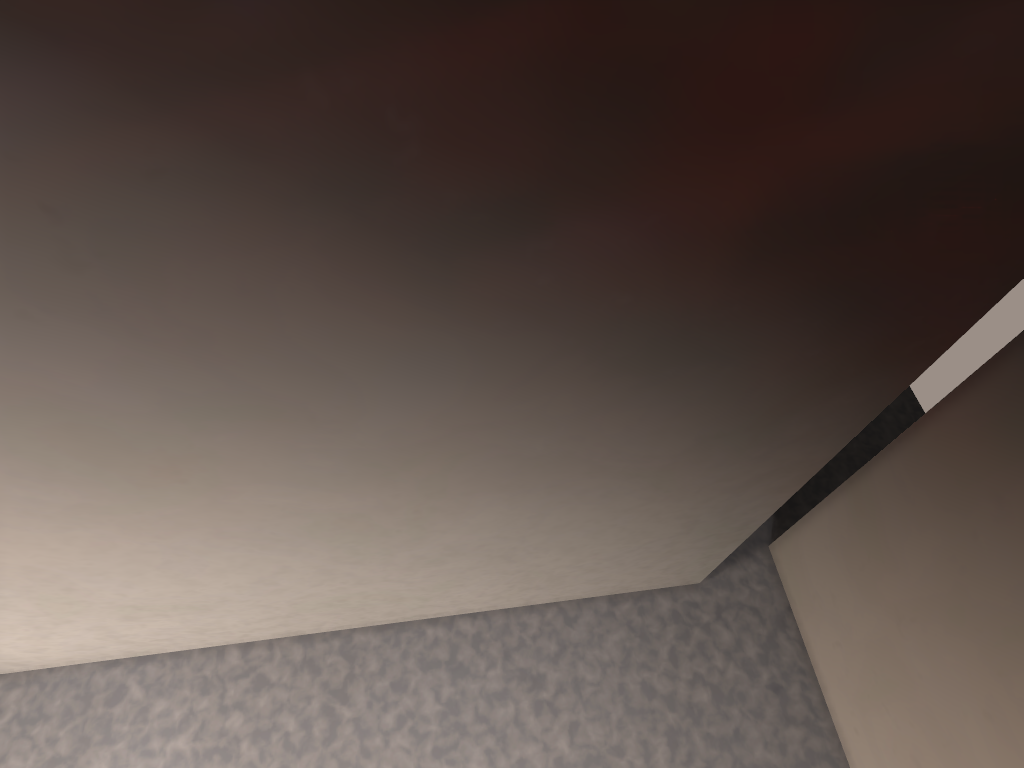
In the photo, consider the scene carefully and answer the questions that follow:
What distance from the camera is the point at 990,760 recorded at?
142.8cm

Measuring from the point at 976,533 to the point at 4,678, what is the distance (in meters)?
2.739

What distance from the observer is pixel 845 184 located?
2.369ft

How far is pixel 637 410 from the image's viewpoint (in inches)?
43.52

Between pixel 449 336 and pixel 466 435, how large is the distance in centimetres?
28.5

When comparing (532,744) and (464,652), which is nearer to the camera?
(532,744)

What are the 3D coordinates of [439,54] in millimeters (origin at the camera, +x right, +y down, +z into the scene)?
(-61, -278, 532)

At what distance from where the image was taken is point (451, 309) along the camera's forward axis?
80.9 cm

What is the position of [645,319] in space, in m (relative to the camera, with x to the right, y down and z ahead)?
(0.188, -0.091, 0.885)

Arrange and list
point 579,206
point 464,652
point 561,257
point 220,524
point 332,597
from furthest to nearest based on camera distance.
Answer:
point 464,652, point 332,597, point 220,524, point 561,257, point 579,206

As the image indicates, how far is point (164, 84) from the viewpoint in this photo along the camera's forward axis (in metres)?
0.521

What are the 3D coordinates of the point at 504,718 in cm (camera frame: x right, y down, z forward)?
(-2.4, 104.9, 197.5)

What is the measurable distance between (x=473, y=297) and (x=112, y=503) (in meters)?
0.807

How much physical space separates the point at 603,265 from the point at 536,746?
171.3 cm

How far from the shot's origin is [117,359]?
80.0cm

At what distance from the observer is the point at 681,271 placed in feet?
2.656

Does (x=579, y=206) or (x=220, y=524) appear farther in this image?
(x=220, y=524)

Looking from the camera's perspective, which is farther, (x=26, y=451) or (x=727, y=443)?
(x=727, y=443)

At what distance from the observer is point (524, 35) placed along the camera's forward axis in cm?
52.8

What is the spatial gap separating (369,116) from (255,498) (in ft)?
2.771

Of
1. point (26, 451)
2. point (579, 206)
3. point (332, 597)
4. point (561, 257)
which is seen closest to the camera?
point (579, 206)

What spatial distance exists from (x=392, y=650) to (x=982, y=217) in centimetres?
193.9

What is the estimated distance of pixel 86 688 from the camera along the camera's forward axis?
6.418ft
